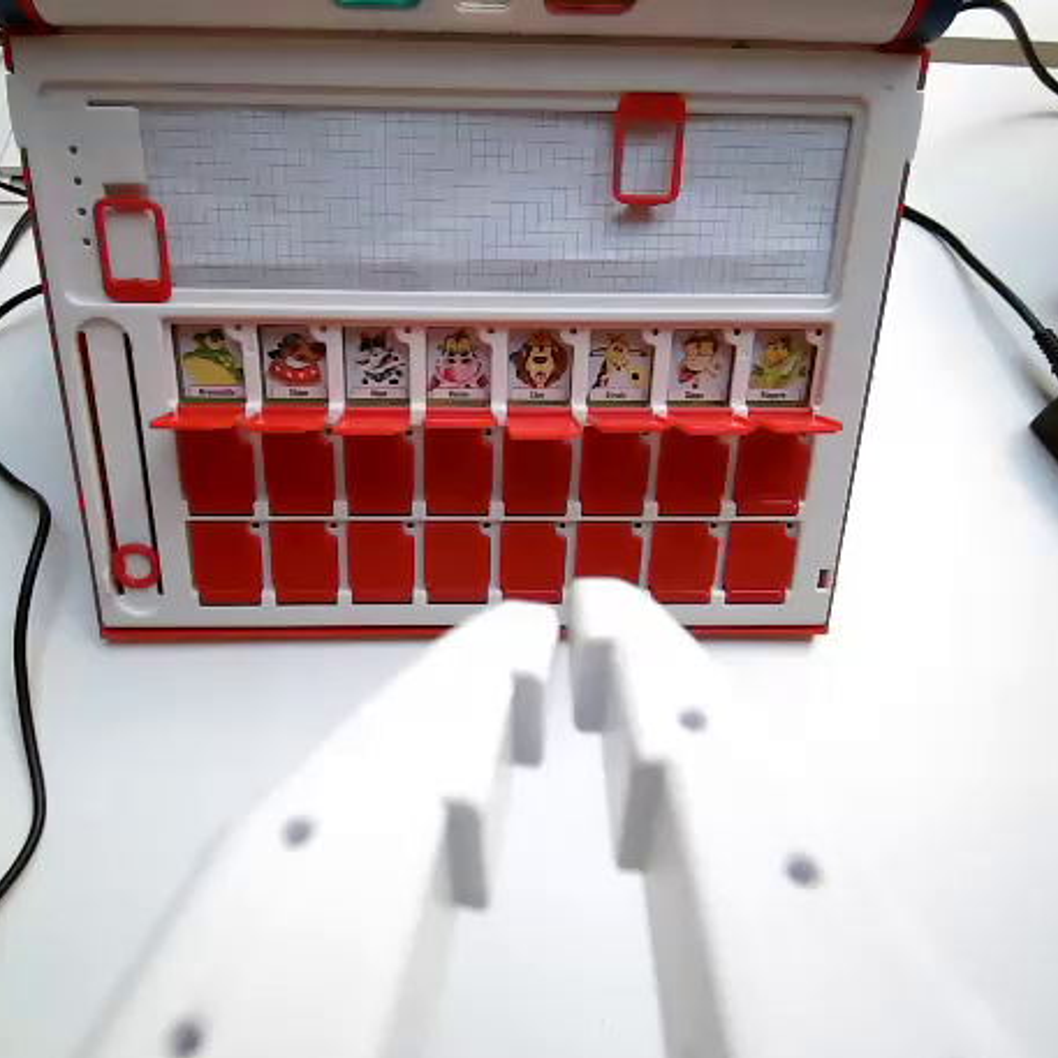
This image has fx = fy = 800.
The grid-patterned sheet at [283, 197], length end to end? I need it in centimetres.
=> 24.2
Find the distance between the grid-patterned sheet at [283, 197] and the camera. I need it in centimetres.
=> 28.5
